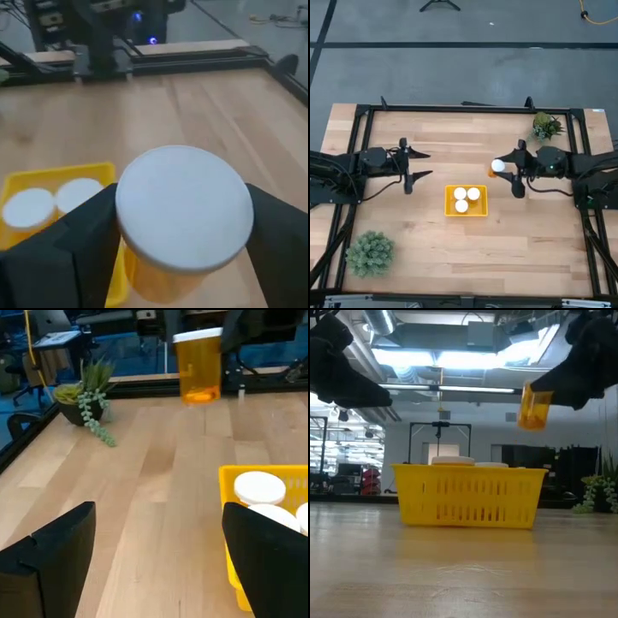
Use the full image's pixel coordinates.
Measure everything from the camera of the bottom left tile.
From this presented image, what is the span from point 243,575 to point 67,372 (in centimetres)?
328.8

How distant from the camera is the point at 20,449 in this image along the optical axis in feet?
1.682

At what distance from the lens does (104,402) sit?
1.834 ft

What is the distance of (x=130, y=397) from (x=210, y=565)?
501mm

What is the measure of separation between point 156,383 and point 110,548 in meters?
0.502

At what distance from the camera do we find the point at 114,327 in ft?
3.201

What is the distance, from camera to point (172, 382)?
70.2 centimetres

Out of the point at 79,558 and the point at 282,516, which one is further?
the point at 282,516

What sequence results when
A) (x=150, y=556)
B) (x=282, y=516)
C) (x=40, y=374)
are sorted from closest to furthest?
1. (x=282, y=516)
2. (x=150, y=556)
3. (x=40, y=374)

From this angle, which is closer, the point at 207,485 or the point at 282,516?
the point at 282,516

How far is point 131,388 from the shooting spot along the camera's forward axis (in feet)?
2.307

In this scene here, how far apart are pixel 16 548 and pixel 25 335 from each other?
2.524 metres

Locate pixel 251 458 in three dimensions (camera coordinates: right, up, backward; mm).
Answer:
(146, 8, -438)

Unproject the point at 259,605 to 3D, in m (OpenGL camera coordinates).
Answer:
(0.031, -0.042, -0.084)

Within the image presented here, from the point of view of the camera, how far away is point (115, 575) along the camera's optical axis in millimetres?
283

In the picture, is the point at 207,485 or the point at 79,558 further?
the point at 207,485

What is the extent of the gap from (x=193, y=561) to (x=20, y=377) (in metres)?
3.707

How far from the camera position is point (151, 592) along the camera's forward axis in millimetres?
266

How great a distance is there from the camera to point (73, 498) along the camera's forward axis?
38.9 cm

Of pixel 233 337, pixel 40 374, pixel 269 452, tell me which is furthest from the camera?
pixel 40 374

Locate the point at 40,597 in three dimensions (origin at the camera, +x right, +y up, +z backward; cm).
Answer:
(-2.5, -2.9, -5.8)

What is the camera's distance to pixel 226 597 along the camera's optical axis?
0.848 feet

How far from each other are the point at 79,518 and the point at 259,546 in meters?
0.055
